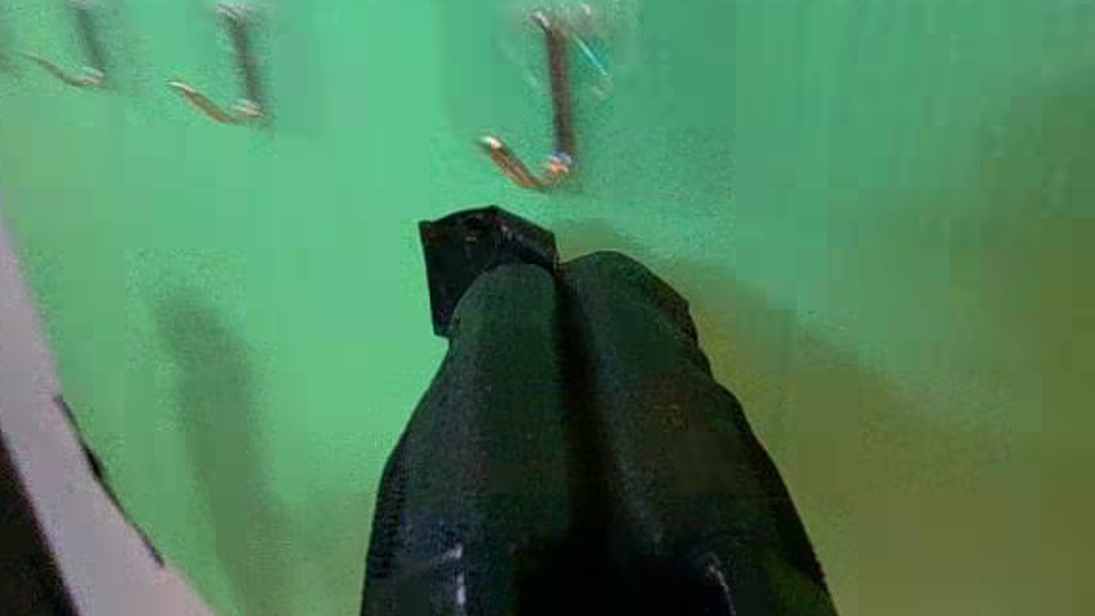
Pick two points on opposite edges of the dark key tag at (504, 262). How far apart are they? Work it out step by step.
Real size ≈ 2.0 cm
Edges: (427, 278), (556, 252)
Size in pixels = √((556 - 427)² + (278 - 252)²) = 132 px
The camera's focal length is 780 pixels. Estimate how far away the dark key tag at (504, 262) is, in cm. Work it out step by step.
Depth = focal length · real size / size in pixels = 780 · 2.0 / 132 = 11.8 cm
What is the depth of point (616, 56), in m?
0.102
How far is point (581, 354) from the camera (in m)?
0.080
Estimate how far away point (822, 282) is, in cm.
9.2
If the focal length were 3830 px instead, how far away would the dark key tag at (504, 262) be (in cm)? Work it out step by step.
Depth = focal length · real size / size in pixels = 3830 · 2.0 / 132 = 58.0 cm
